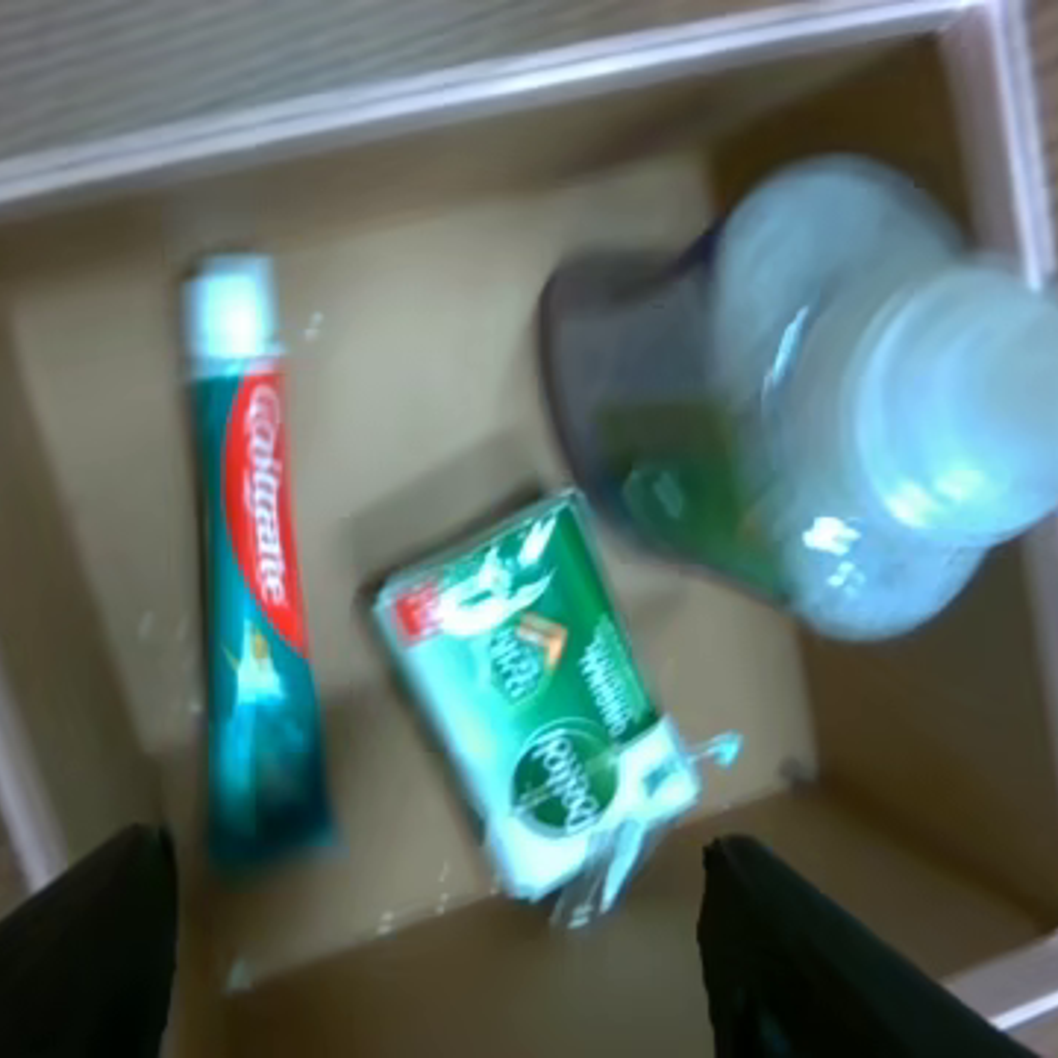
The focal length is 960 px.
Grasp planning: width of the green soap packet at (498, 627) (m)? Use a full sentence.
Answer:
Side to side, the width of the green soap packet at (498, 627) is about 0.05 m.
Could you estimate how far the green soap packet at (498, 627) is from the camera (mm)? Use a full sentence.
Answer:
The green soap packet at (498, 627) sits 229 mm from the camera.
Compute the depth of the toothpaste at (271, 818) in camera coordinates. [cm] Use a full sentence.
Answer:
The z-distance from the camera to the toothpaste at (271, 818) is 23 cm.
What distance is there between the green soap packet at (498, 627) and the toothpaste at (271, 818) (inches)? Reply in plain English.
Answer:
Straight-line distance, the green soap packet at (498, 627) to the toothpaste at (271, 818): 3 in.
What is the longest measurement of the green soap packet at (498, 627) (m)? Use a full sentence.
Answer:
The overall length of the green soap packet at (498, 627) works out to 0.09 m.
